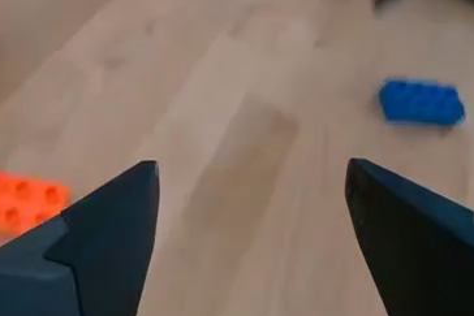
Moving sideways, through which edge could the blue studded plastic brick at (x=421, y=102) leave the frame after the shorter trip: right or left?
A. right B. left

A. right

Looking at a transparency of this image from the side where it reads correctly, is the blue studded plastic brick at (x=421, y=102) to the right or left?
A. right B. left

A. right

